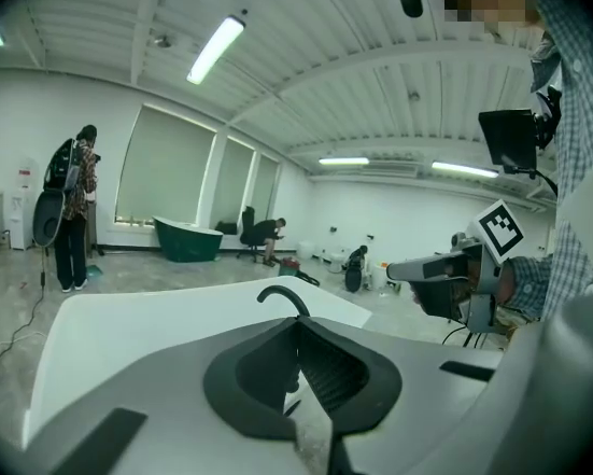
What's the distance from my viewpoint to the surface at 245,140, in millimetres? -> 3388 millimetres.
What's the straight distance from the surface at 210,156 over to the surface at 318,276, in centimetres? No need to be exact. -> 348 centimetres.
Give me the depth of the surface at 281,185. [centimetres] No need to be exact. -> 440 centimetres.
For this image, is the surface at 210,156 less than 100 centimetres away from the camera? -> No.
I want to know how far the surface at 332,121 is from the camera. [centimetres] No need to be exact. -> 255 centimetres.
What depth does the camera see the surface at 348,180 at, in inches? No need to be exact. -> 173 inches.
